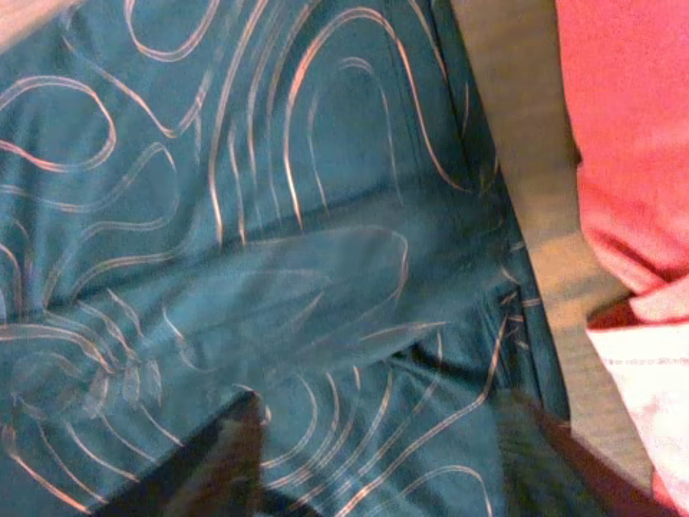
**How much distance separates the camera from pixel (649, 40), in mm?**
It's 147 millimeters away.

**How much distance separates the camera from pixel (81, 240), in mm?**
It's 225 millimeters away.

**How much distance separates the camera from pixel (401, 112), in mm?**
It's 180 millimeters away.

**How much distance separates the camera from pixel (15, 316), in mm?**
It's 240 millimeters away.

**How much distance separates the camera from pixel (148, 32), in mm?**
It's 206 millimeters away.

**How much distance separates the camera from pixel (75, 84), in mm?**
It's 218 millimeters away.

